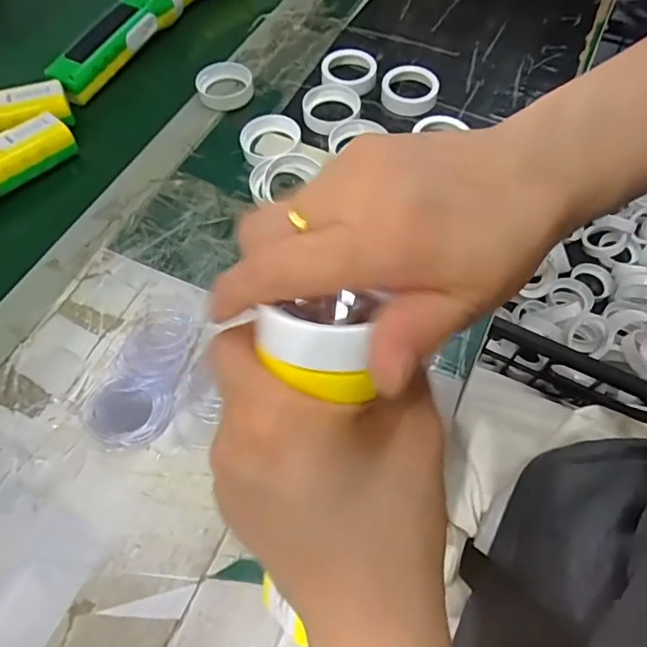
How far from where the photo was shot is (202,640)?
27.5 centimetres

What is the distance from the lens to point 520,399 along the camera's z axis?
0.46 meters

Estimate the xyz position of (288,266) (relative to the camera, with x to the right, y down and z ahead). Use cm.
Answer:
(-1.1, -1.8, 16.1)

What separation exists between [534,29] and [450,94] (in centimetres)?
14.6

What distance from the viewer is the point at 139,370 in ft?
1.09

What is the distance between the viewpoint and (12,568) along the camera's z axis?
0.29 meters

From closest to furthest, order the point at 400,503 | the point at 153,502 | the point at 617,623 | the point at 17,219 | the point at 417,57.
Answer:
1. the point at 400,503
2. the point at 617,623
3. the point at 153,502
4. the point at 17,219
5. the point at 417,57

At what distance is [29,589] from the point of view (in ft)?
0.94

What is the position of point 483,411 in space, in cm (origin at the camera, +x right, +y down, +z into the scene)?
(14.3, 7.8, 44.3)

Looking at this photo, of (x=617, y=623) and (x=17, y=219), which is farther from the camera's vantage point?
(x=17, y=219)

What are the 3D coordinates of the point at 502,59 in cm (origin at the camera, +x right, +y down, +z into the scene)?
(18.1, -26.7, 50.5)

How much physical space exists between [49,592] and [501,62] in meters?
0.58

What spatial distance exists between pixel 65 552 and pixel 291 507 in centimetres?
21.9

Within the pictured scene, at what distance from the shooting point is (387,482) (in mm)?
155

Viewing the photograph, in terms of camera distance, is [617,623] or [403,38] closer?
[617,623]

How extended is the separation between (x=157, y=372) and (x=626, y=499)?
31.0 cm

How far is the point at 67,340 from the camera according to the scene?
0.37 meters

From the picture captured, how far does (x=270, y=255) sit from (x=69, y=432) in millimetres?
246

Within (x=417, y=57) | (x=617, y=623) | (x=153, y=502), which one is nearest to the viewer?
(x=617, y=623)

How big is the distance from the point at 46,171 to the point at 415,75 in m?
0.35

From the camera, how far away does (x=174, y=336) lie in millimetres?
356

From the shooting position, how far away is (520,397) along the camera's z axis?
467 mm

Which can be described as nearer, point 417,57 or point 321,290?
point 321,290
